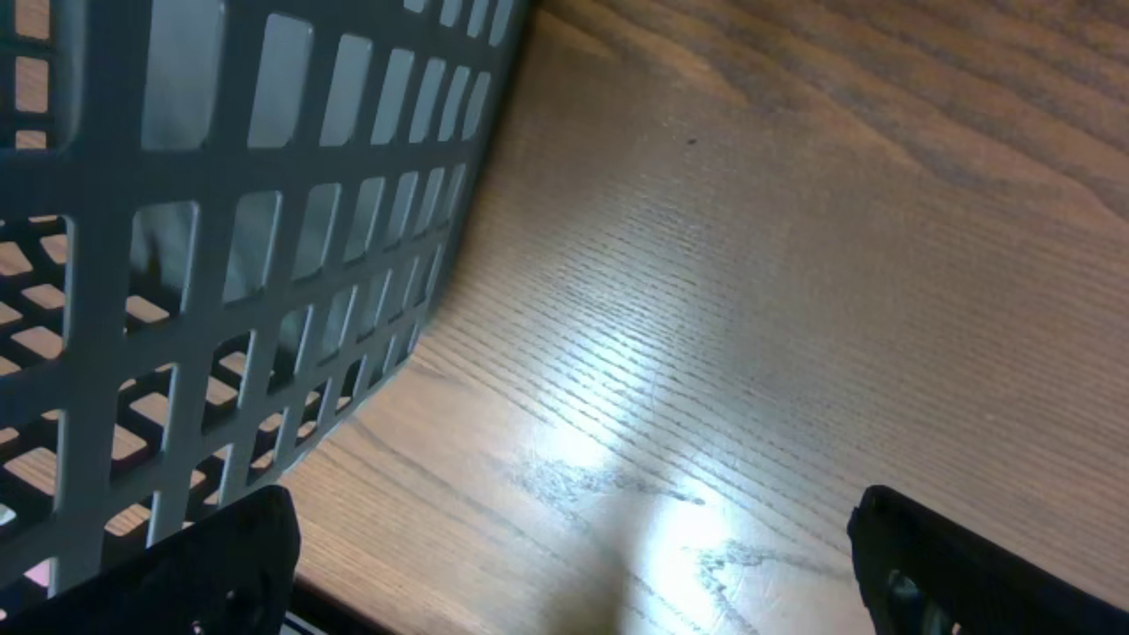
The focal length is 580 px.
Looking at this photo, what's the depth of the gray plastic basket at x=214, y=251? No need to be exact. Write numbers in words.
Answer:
Four inches
